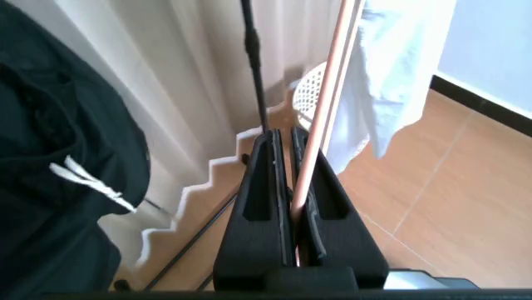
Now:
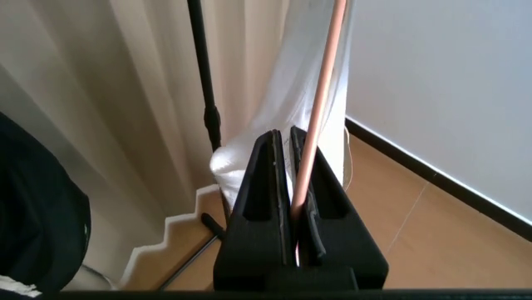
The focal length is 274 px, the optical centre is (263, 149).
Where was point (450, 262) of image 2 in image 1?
[496, 189]
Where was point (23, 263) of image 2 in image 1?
[108, 177]
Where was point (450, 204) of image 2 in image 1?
[499, 132]
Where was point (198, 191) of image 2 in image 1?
[238, 135]
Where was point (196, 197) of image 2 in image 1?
[236, 141]
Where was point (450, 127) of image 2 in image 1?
[505, 45]
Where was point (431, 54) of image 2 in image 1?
out of view
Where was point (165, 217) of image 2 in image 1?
[208, 160]
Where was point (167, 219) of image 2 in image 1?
[210, 161]
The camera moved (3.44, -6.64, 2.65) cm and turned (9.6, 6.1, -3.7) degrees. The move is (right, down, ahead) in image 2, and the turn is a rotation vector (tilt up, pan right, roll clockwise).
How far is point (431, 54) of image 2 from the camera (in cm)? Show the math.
Match in image 1: out of view, so can't triangulate
Depth by eye ≈ 117.1 cm
